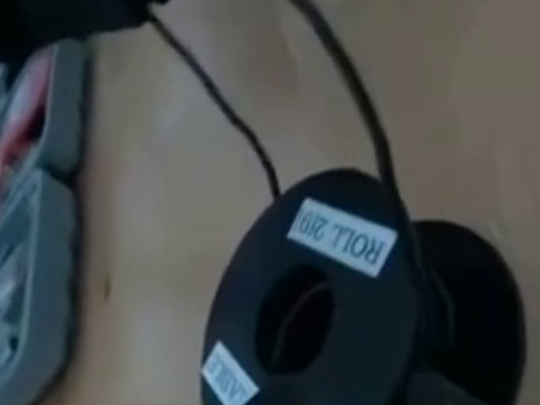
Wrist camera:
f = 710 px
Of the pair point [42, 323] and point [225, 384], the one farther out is point [42, 323].
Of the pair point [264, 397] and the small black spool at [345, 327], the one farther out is the small black spool at [345, 327].
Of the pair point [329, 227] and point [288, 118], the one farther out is point [288, 118].
